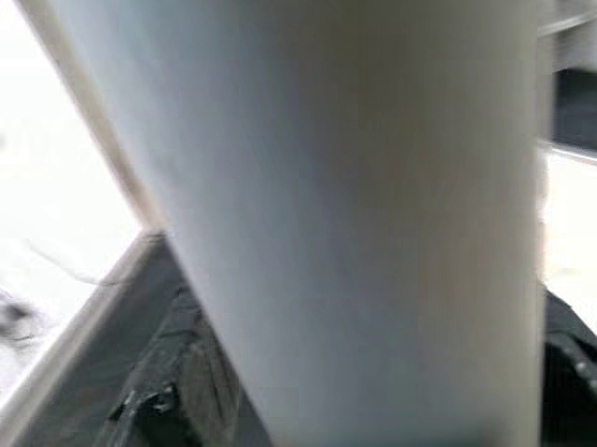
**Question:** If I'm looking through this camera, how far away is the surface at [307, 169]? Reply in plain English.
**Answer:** Around 4.4 centimetres.

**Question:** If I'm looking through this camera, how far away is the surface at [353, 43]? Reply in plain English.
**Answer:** Around 3.8 centimetres.

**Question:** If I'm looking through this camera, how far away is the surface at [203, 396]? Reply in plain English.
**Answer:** Around 6.4 centimetres.

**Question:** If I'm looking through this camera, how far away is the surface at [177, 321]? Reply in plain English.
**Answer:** Around 7.0 centimetres.

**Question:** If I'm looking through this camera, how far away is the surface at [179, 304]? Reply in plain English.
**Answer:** Around 7.4 centimetres.

